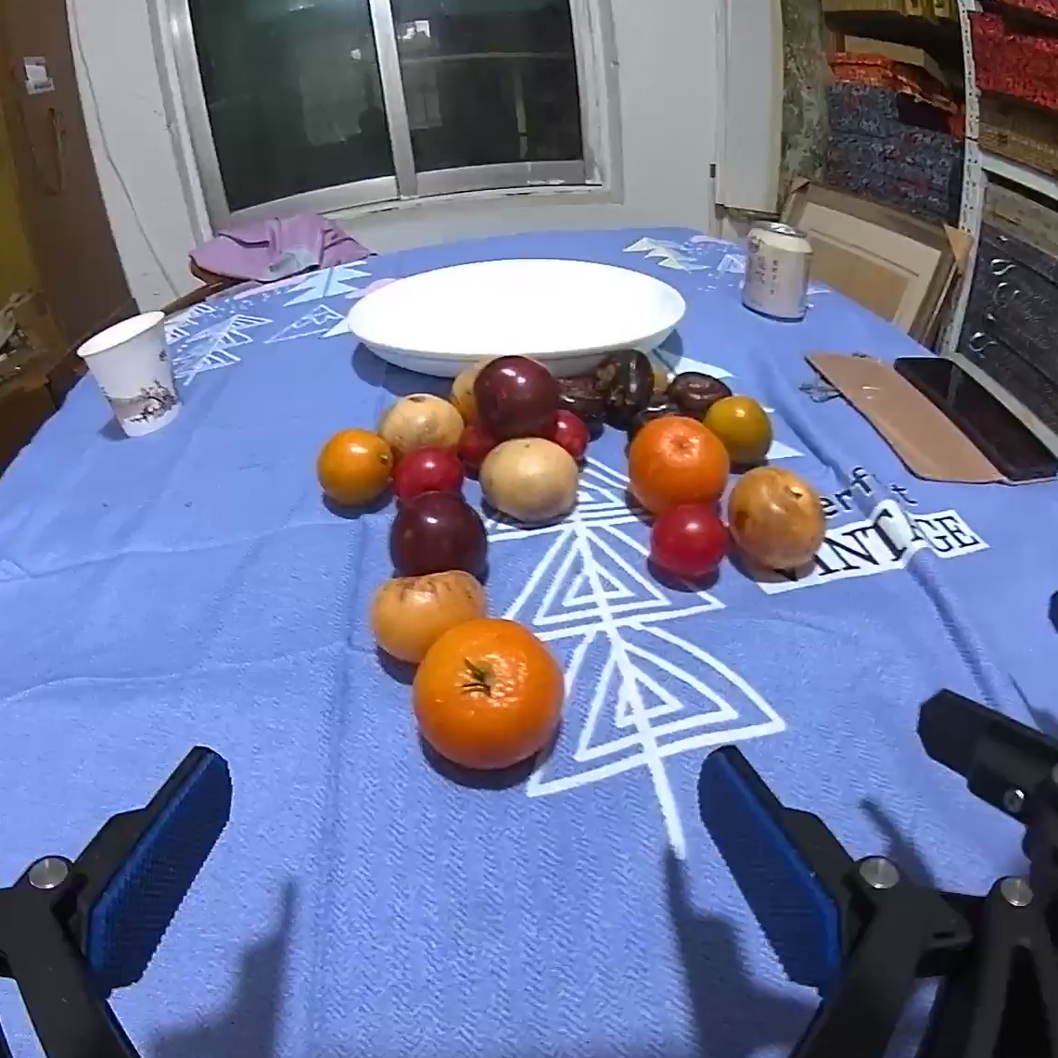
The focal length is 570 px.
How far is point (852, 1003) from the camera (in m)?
0.04
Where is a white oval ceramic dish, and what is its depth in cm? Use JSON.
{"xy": [556, 312], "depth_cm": 44.0}
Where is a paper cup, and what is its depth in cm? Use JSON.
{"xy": [124, 357], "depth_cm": 33.8}
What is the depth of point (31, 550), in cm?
29.1
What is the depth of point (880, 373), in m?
0.34
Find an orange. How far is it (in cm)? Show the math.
Position in the image: (490, 688)
Endpoints: (488, 618), (488, 769)
Size in the image = 769 − 618 = 151 px
Physical size ≈ 4.4 cm
Distance = focal length × physical size / size in the image = 570 × 4.4 / 151 = 16.6 cm
